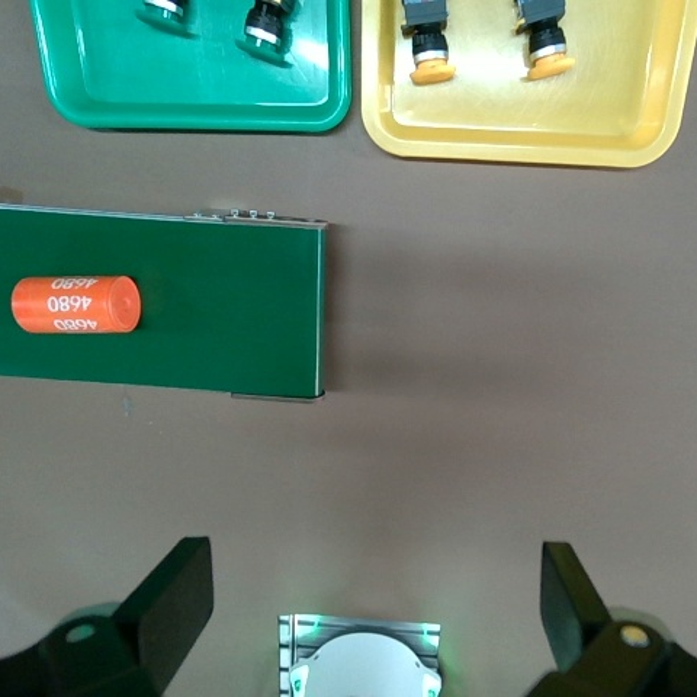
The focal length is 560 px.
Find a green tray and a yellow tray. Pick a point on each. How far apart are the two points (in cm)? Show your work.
Green tray: at (116, 73), depth ≈ 47.9 cm
Yellow tray: at (610, 112), depth ≈ 48.5 cm
Gap in the image plane ≈ 42.7 cm
Depth gap = 48.5 − 47.9 = 0.6 cm
Distance = √(gap in the image plane² + depth gap²) = √(42.7² + 0.6²) = 42.7 cm
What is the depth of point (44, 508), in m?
0.63
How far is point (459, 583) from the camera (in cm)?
66.1
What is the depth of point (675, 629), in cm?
68.0
